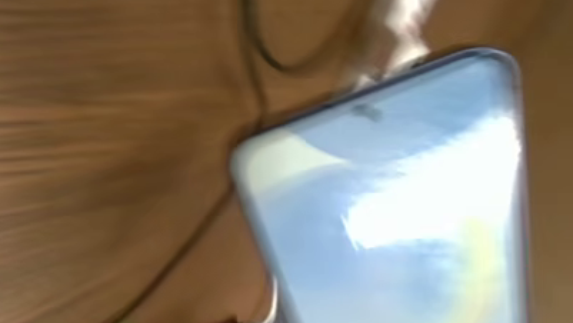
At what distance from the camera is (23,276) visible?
0.947 ft

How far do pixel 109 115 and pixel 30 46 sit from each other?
6.8 centimetres

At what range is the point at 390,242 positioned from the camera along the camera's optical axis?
142 millimetres

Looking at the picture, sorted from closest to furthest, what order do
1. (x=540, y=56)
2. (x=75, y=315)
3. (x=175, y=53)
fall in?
(x=175, y=53), (x=75, y=315), (x=540, y=56)

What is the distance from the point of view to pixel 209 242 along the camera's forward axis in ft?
1.525

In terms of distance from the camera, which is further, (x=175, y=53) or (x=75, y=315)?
(x=75, y=315)

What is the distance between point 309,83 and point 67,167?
0.244 meters

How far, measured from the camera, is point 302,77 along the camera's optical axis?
16.91 inches

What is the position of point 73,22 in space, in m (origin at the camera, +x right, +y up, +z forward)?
(-0.106, 0.070, 0.227)

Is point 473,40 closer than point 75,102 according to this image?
No

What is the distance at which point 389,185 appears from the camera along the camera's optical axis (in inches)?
5.32

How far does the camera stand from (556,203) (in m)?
0.775

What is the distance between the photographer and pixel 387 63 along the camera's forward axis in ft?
1.490

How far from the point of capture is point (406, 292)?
0.491ft

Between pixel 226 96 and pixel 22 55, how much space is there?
16.4 cm

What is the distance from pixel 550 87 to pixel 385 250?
0.734 meters

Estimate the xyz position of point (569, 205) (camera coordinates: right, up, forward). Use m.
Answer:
(0.439, -0.070, 0.765)

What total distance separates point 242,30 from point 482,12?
52.3cm

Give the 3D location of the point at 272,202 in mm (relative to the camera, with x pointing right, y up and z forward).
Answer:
(-4, -11, 125)

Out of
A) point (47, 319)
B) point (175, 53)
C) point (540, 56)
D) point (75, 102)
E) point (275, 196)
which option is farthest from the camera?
point (540, 56)

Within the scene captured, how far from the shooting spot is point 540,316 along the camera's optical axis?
810 mm

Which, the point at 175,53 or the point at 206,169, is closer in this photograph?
the point at 175,53

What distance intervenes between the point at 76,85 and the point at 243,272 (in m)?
0.382
